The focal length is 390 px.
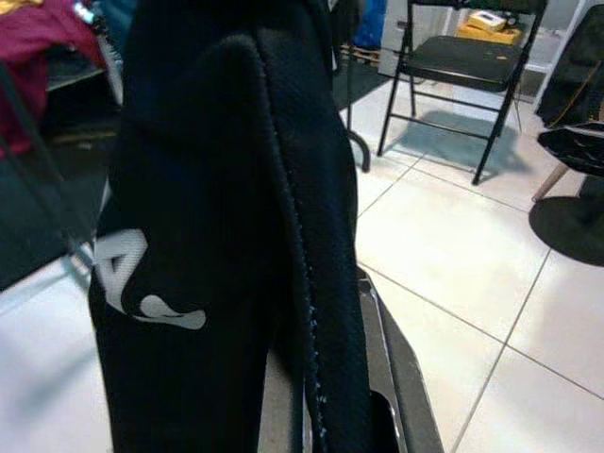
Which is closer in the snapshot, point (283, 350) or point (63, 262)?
point (283, 350)

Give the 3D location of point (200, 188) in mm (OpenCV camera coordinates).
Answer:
(-24, -8, 89)

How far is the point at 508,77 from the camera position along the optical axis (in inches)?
47.94

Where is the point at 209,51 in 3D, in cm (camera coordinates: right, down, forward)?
(-1.8, -3.2, 7.1)

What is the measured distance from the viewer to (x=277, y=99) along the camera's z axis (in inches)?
2.54

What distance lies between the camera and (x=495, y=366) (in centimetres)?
90.0

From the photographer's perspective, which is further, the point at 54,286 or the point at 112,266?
the point at 54,286

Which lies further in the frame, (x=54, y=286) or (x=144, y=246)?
(x=54, y=286)

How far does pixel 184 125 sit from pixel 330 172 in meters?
0.04

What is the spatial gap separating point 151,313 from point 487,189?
1454 mm

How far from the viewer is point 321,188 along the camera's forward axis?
64 mm

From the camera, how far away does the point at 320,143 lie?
66mm

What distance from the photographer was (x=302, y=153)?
0.212 feet

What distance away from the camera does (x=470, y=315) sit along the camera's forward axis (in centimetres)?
99.0

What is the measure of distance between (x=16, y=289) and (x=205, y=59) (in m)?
1.22

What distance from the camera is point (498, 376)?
0.89 meters

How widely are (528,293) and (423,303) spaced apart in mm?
304
